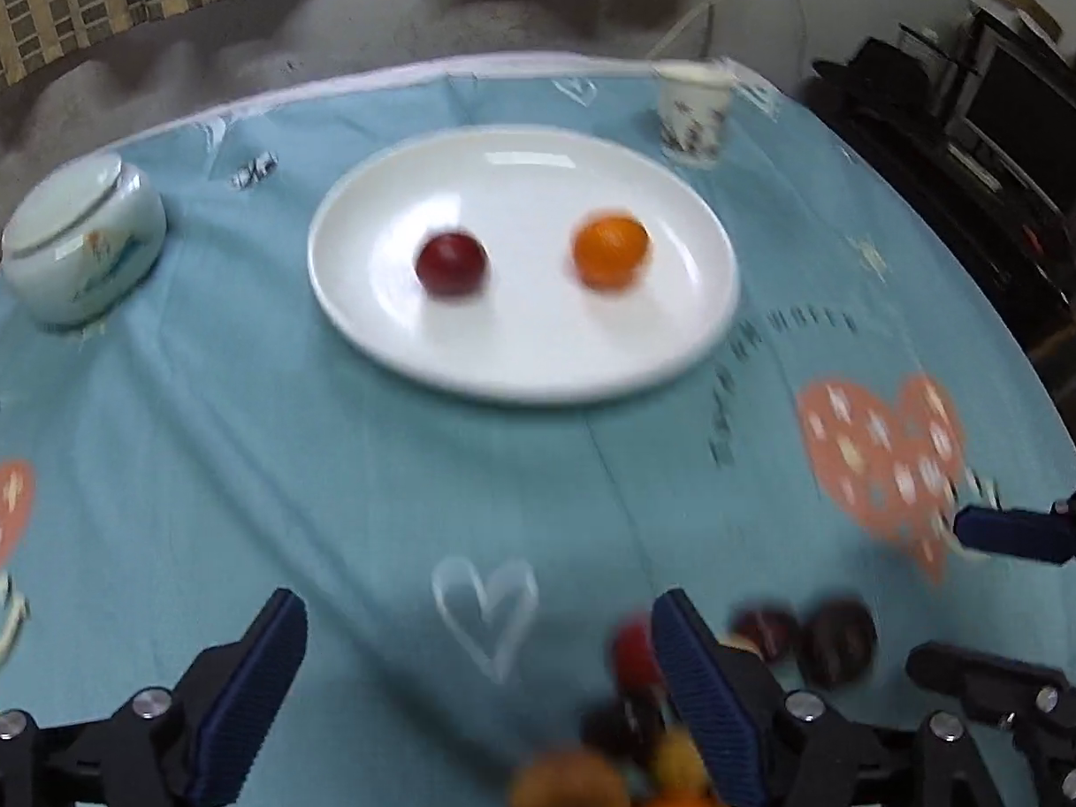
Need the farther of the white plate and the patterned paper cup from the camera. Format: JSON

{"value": "patterned paper cup"}

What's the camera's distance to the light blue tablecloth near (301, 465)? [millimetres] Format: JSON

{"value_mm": 251}

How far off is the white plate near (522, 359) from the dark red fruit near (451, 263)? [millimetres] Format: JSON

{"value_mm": 63}

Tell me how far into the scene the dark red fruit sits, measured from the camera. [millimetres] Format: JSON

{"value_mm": 273}

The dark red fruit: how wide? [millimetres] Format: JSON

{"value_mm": 39}

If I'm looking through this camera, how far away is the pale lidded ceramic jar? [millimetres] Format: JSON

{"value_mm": 262}

